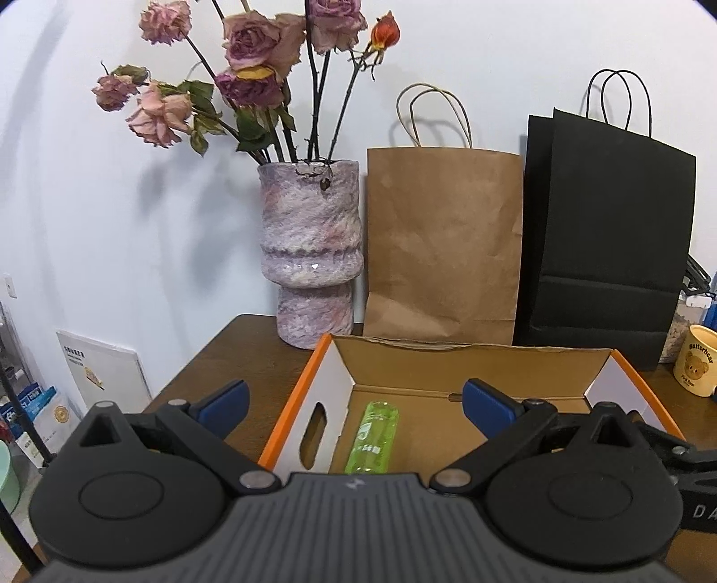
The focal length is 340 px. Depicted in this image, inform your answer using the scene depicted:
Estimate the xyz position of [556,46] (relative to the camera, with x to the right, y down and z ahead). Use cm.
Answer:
(29.3, -37.0, 31.8)

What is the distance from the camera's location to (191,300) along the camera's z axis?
0.59 m

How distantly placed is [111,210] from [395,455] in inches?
27.29

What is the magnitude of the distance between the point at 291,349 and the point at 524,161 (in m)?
0.42

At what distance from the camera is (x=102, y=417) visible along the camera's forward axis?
7.2 centimetres

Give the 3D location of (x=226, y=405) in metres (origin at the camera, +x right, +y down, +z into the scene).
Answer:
(-0.049, 0.040, 0.116)

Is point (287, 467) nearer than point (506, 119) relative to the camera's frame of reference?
Yes

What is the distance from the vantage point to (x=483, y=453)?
6.8 centimetres

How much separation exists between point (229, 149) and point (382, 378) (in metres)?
0.41

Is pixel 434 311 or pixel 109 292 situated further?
pixel 109 292

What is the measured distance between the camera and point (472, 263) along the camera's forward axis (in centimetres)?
40.0

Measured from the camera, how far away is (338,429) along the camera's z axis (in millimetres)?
292

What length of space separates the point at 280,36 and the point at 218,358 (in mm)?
383

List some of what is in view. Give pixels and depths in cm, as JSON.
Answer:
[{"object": "mottled purple ceramic vase", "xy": [311, 251], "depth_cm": 37.3}, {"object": "dark wooden desk", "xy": [234, 353], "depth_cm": 43.0}, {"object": "black paper bag", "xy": [605, 242], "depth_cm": 32.1}, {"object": "translucent green plastic bottle", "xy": [372, 436], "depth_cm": 25.7}, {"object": "brown paper bag", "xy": [442, 242], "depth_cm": 40.4}]

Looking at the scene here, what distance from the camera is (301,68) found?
40.1 centimetres

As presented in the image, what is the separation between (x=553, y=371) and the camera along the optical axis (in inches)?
12.46

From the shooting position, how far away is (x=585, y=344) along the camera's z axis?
0.36 meters

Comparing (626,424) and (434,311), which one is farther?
(434,311)
